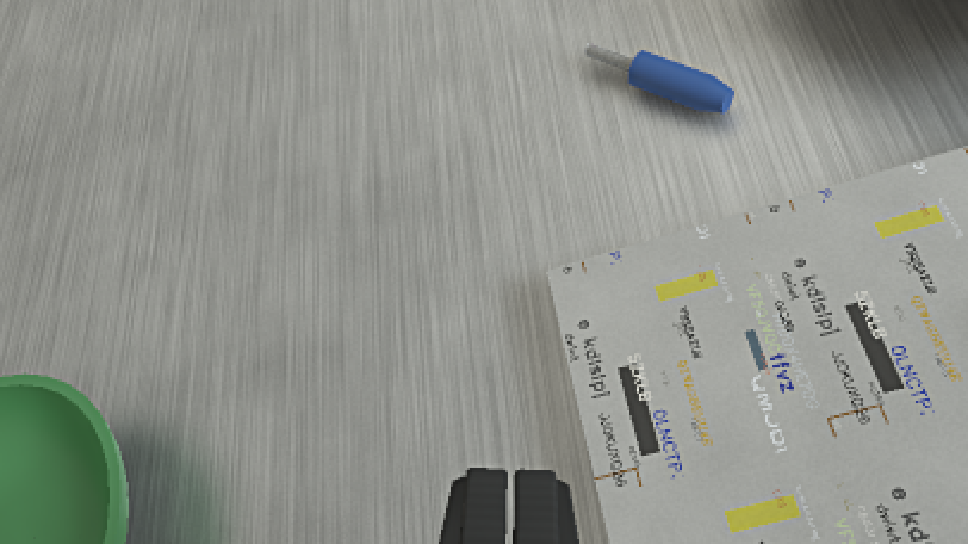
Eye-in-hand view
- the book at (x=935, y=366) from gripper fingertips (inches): 4
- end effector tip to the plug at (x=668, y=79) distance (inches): 6
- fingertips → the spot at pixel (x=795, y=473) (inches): 3
